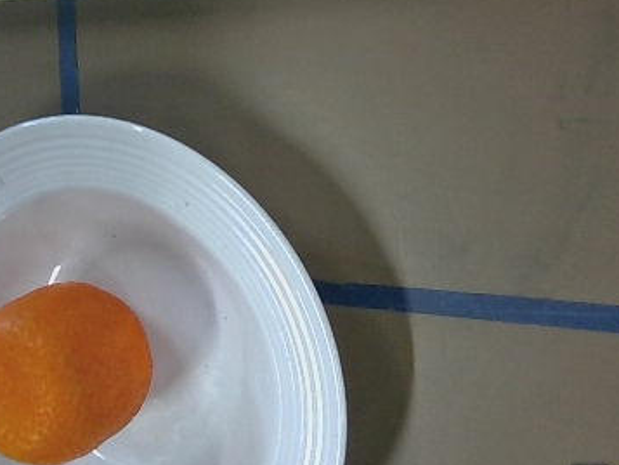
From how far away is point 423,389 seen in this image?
1.046 feet

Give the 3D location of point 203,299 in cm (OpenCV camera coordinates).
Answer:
(-4.5, 2.8, 33.9)

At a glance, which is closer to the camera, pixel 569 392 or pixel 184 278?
pixel 569 392

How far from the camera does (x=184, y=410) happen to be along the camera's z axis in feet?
1.17

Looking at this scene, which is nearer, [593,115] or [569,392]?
[593,115]

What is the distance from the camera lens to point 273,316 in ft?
1.00

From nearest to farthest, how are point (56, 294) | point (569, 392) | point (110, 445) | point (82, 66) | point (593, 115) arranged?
point (593, 115) < point (569, 392) < point (56, 294) < point (82, 66) < point (110, 445)

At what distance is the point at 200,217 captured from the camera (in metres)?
0.31

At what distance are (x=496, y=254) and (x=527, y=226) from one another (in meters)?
0.01

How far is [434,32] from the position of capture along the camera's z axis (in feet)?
0.95

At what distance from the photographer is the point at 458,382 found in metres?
0.31

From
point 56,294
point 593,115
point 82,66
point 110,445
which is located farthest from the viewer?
point 110,445

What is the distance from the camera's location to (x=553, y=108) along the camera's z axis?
0.924 feet

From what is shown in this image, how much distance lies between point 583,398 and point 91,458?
8.68 inches

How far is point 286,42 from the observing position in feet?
1.02

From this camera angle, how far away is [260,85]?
12.50 inches

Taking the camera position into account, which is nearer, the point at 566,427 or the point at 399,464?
the point at 566,427

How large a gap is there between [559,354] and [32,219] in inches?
8.71

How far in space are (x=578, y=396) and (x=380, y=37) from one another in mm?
149

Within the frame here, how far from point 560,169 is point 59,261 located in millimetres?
215

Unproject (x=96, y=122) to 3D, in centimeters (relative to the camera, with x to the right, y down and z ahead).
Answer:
(-8.4, -4.3, 31.0)

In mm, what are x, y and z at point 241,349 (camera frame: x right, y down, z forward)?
(-28, 48, 334)

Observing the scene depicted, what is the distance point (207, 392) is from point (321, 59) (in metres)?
0.15
